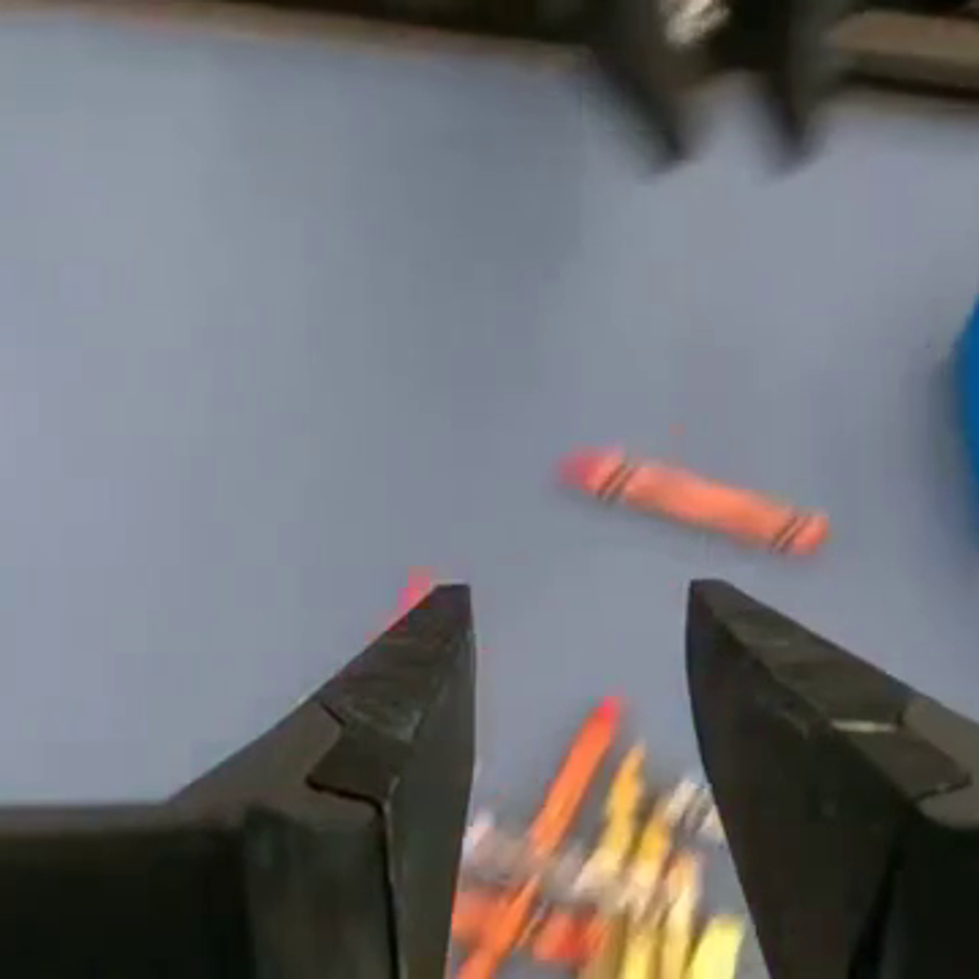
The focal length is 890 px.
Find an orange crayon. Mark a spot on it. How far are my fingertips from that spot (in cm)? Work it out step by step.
Where the fingertips would meet: at (575, 637), depth ≈ 10.9 cm
Orange crayon: at (654, 488), depth ≈ 30.9 cm
Ahead = object depth - fingertip depth = 30.9 - 10.9 = 20.0 cm
Right of the fingertips ≈ 4.7 cm
Down from the fingertips ≈ -1.8 cm
Total distance = sqrt(ahead^2 + right^2 + down^2) = sqrt(20.0^2 + 4.7^2 + (-1.8)^2) = 20.6 cm
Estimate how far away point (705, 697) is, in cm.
9.6
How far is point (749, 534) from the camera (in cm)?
30.6
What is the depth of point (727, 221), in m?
0.369
